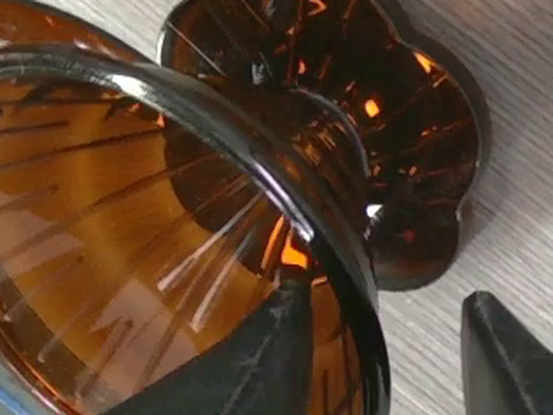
Tell me the distance between the camera and point x=315, y=58. 181 mm.
Looking at this photo, what's the depth of point x=515, y=123? 178 mm.
camera to point x=251, y=46 longer than camera to point x=44, y=37? Yep.
Tell me which of point x=109, y=354 and point x=308, y=121 sits nearer to the lens. Point x=308, y=121.
What depth does the camera see point x=277, y=279 at? 194 mm.
Estimate the real-world distance between point x=315, y=58 and point x=251, y=46. 16 mm.
